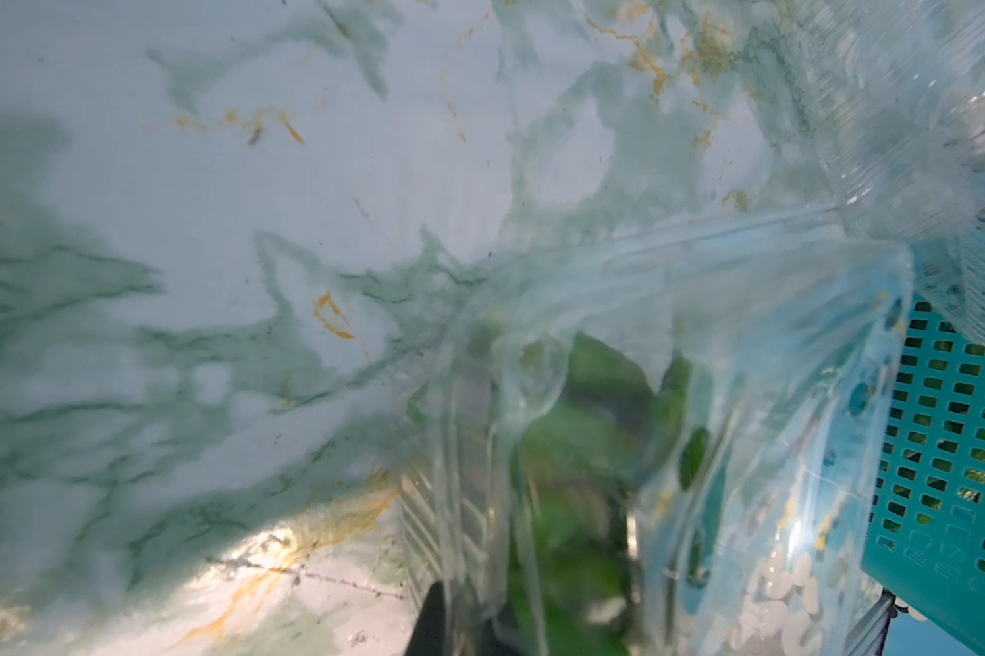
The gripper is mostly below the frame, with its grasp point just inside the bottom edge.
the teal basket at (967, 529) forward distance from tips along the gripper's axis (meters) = 0.114
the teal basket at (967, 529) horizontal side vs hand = right
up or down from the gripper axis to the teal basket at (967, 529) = down
